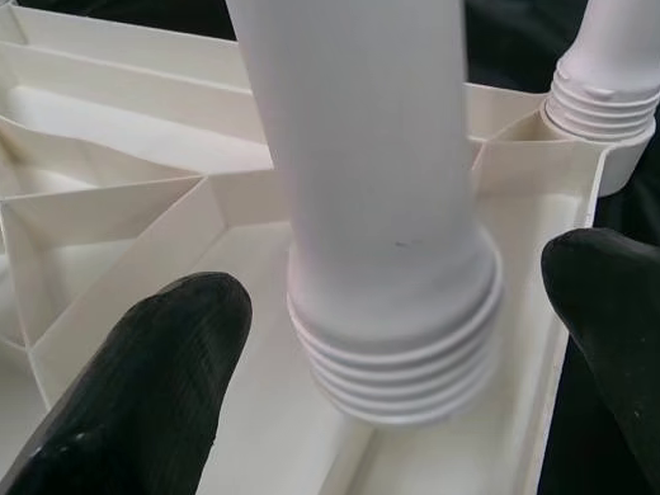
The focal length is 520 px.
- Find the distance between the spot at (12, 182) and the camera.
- Approximately 9.8 in
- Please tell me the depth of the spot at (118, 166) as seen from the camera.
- Approximately 10.2 in
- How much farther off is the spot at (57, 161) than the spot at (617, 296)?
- Approximately 7.5 in
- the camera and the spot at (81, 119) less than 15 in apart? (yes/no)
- Yes
